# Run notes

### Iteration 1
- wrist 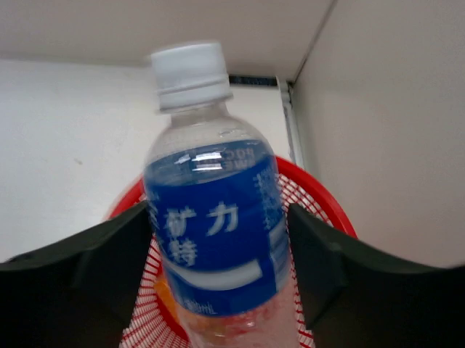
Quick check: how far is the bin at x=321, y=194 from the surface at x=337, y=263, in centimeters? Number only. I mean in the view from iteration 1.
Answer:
23.4

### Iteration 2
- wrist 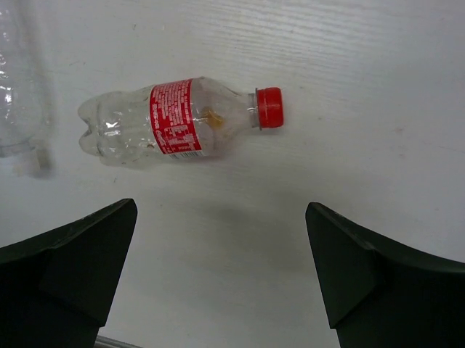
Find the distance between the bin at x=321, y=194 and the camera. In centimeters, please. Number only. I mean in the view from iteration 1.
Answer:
30.5
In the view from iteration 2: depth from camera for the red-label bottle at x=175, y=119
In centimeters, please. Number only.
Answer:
20.2
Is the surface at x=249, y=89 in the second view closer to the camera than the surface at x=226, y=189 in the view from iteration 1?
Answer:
no
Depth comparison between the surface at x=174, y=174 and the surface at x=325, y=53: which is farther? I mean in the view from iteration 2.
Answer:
surface at x=174, y=174
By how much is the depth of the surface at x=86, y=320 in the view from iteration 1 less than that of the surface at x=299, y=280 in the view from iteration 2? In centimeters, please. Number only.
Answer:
20.1
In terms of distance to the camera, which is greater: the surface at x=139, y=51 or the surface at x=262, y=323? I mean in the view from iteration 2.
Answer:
surface at x=262, y=323
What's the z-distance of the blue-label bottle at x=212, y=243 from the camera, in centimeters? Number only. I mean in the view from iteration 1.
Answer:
11.6
